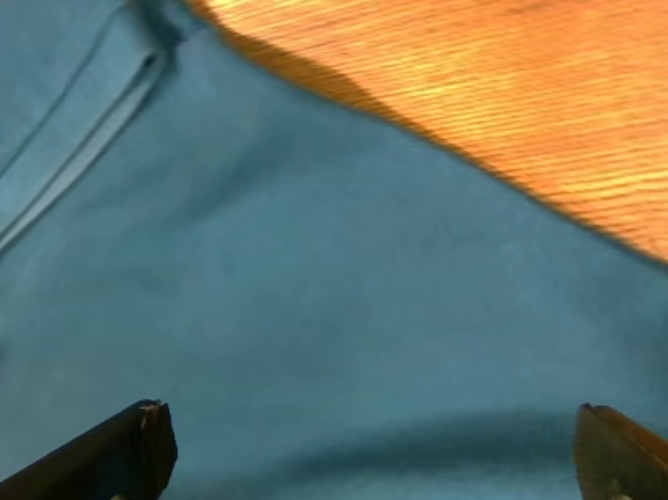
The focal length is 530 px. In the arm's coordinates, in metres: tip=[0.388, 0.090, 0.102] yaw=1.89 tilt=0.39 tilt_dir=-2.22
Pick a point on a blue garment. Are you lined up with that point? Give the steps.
Blue garment: at (199, 243)
Going straight down, the gripper lands at: (441, 294)
Error right in the image ≈ -0.104 m
Error up in the image ≈ 0.016 m
Image right, in the arm's axes = (cos(yaw), sin(yaw)) = (cos(1.89), sin(1.89)) = (-0.314, 0.949)
Image up, in the arm's axes = (-sin(yaw), cos(yaw)) = (-0.949, -0.314)
Move = error right × image right + error up × image up = -0.104 × (-0.314, 0.949) + 0.016 × (-0.949, -0.314) = (0.017, -0.104) m
Target = tip + move = (0.388, 0.090) + (0.017, -0.104) = (0.405, -0.014) m
Distance to move = √(0.017² + (-0.104)²) = 0.105 m
Lined up (within 0.02 m)? 0.105 ≥ 0.02, so no
